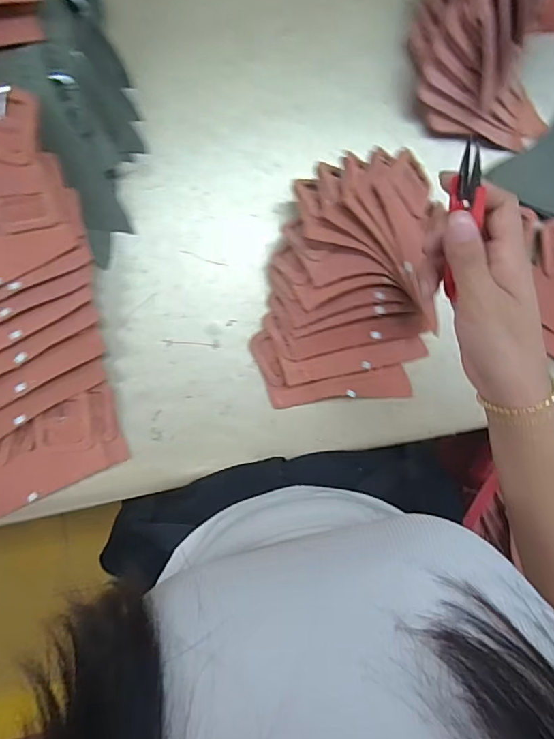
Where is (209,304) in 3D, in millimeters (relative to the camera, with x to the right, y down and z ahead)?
(-61, -61, 455)

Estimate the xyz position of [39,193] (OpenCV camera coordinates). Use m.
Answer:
(-0.184, -0.137, 0.388)

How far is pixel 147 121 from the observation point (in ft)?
1.418

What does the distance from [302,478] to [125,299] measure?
0.738 ft

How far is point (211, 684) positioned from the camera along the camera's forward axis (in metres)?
0.214

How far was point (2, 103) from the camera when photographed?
1.193ft

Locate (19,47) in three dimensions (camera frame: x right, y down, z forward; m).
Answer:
(-0.184, -0.231, 0.354)

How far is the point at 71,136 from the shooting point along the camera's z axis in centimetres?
38.9

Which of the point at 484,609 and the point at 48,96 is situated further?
the point at 48,96

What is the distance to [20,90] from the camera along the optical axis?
0.364 meters

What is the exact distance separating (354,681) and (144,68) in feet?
1.555

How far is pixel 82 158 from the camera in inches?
15.83

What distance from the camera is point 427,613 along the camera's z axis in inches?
8.71

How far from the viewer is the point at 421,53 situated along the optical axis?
41.9cm

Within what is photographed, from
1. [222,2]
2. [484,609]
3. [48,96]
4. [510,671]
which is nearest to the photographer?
[510,671]

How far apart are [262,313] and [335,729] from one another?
0.326m

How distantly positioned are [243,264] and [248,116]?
0.442 ft

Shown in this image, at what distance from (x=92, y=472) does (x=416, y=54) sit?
0.473 metres

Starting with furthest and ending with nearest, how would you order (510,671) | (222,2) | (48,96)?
(222,2) → (48,96) → (510,671)

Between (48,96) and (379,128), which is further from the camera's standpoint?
(379,128)

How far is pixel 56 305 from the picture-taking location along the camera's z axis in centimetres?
41.2

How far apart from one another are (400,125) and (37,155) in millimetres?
317

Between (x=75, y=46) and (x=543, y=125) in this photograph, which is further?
(x=543, y=125)
